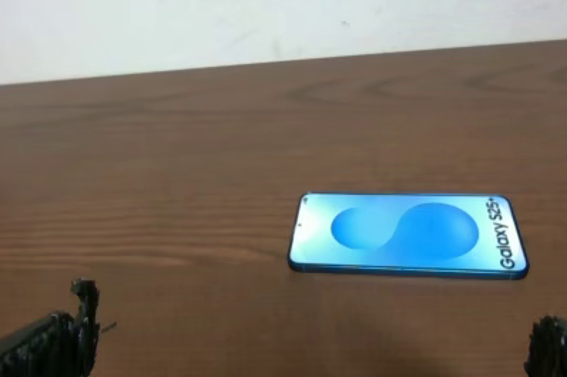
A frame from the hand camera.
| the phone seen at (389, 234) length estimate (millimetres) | 158 |
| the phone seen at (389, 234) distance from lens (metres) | 0.329 |
